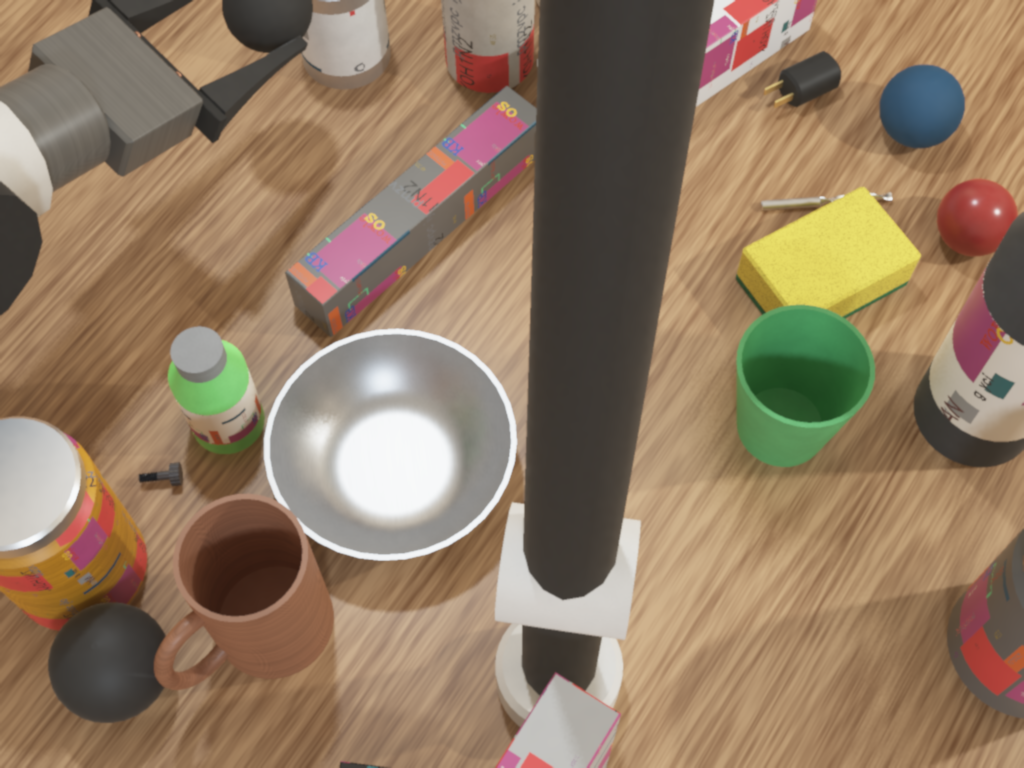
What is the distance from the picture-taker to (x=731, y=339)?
91.9cm

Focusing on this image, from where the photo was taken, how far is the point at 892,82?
3.140 feet

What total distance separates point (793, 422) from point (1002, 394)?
118 mm

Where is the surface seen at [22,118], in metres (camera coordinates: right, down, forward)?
(-0.257, -0.140, 0.741)

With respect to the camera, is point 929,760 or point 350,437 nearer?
point 929,760

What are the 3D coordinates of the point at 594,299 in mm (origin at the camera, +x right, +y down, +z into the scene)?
(24, -25, 415)

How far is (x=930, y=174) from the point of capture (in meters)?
0.98

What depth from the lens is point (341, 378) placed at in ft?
2.90

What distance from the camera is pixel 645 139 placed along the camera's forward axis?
13.91 inches

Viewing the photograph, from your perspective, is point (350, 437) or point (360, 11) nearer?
point (350, 437)

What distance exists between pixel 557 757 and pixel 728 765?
20.6cm

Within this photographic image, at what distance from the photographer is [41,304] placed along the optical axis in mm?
933

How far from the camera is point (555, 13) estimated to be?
329 millimetres

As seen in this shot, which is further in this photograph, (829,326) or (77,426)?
(77,426)

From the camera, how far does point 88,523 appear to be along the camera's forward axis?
0.74 metres

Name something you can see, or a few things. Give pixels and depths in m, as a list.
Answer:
- charger (807, 80): 0.981 m
- mug (242, 579): 0.845 m

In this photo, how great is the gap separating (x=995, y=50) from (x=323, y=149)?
1.610ft

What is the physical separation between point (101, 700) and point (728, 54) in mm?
585
